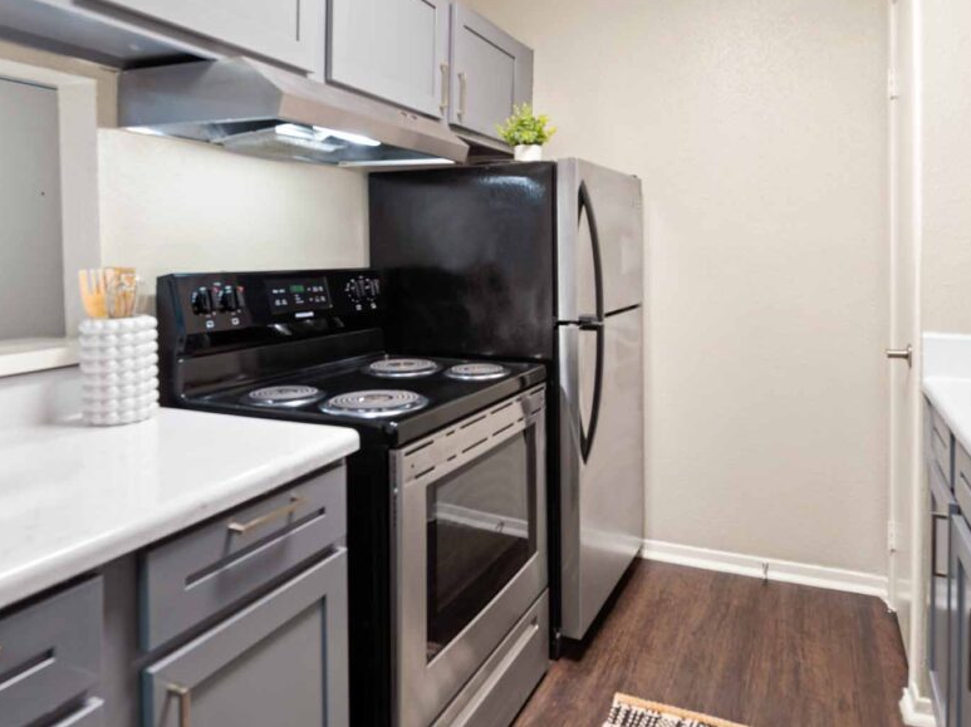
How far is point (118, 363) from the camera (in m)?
1.438
